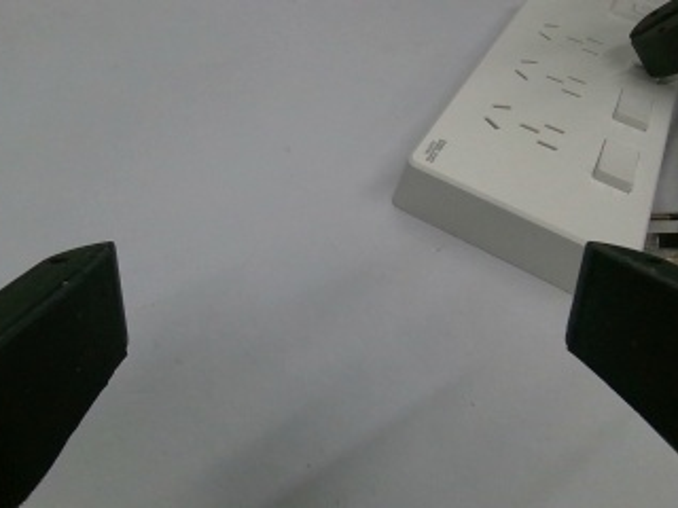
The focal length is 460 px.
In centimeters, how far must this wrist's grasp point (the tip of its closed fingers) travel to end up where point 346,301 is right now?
5.2

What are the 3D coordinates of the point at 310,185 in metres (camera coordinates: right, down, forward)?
(-0.012, -0.029, 0.193)

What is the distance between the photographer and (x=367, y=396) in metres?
0.143

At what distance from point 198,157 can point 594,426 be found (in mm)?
177

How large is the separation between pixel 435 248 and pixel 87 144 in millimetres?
154

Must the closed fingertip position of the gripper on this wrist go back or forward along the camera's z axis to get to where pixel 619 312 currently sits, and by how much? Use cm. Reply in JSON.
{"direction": "back", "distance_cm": 2.9}

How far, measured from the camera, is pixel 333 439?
0.134 m

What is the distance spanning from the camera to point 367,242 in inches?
7.03

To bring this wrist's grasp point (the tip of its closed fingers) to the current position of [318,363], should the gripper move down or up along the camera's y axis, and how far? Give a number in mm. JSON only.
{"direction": "down", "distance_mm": 33}

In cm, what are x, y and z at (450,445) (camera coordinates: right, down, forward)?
(3.3, 5.7, 13.7)

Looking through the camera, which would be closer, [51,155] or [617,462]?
[617,462]

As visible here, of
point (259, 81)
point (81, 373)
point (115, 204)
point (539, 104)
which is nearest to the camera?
point (81, 373)

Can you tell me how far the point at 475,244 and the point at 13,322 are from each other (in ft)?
0.510

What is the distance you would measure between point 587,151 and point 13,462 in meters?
0.205

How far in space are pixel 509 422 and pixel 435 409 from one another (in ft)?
0.076

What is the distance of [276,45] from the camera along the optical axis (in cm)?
25.3

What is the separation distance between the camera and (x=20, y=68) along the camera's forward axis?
0.718 ft

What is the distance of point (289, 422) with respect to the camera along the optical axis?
0.444ft

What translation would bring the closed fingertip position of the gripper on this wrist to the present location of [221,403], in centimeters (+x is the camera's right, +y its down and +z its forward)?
(-4.0, 4.3, 2.4)

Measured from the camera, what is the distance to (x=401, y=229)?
0.605 ft

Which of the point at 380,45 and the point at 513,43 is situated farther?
the point at 380,45

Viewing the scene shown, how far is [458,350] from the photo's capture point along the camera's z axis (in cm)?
15.6

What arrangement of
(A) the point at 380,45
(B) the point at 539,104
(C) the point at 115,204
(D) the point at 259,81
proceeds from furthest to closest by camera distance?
(A) the point at 380,45 → (D) the point at 259,81 → (B) the point at 539,104 → (C) the point at 115,204

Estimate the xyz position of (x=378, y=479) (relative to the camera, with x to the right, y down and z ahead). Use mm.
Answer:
(11, 63, 129)

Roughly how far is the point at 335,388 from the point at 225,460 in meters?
0.038

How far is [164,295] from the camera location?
0.155 metres

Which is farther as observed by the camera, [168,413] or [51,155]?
[51,155]
